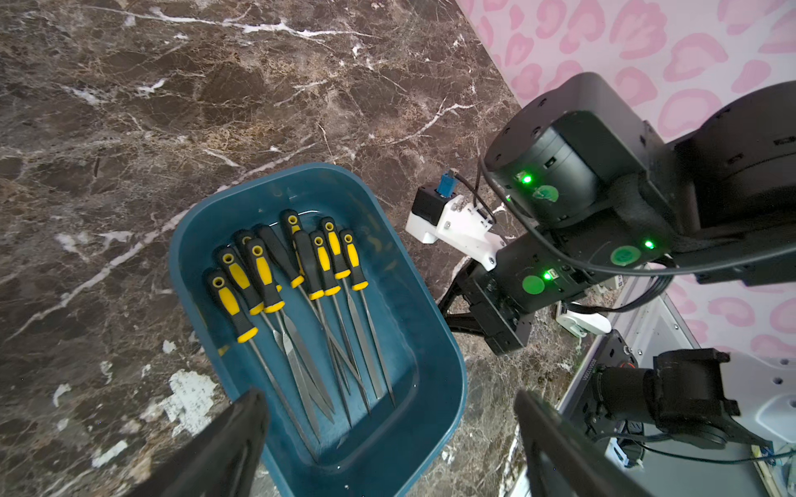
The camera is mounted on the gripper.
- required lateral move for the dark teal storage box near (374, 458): Left.
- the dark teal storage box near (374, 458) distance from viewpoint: 0.248 m.
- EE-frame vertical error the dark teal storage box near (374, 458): Down: 0.181 m.
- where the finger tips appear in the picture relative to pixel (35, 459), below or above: Above.
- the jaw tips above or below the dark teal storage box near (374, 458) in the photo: Above.
